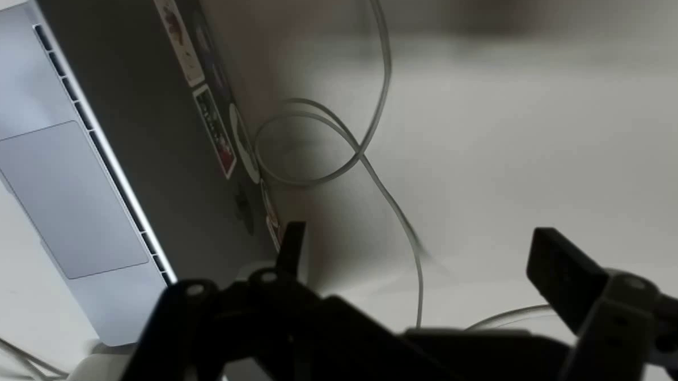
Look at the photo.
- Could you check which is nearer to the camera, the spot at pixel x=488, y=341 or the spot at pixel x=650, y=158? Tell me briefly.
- The spot at pixel x=488, y=341 is nearer.
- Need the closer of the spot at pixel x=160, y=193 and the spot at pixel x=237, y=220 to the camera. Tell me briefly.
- Pretty sure it's the spot at pixel x=160, y=193.
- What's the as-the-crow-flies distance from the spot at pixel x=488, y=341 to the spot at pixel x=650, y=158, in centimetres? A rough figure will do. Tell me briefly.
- I get 33 cm.
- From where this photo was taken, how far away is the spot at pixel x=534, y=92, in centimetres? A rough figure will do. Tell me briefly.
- Looks like 32 cm.
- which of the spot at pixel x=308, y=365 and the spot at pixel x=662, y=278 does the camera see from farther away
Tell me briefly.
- The spot at pixel x=662, y=278, it's more distant.
